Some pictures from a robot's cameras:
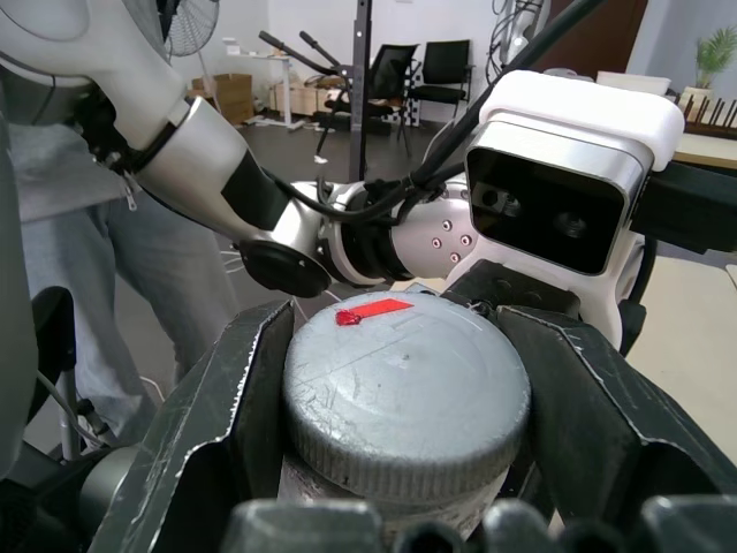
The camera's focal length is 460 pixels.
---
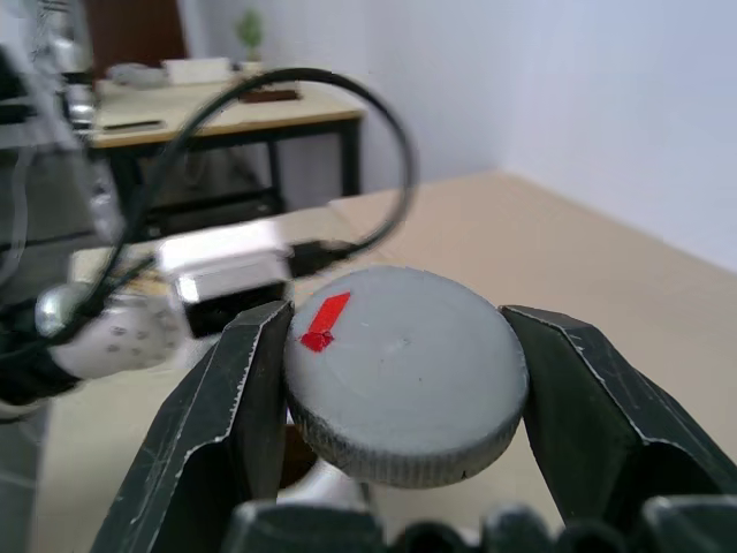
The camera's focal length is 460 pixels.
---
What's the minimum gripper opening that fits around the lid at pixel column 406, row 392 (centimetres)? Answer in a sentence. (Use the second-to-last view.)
Measured across, the lid at pixel column 406, row 392 comes to 4.5 centimetres.

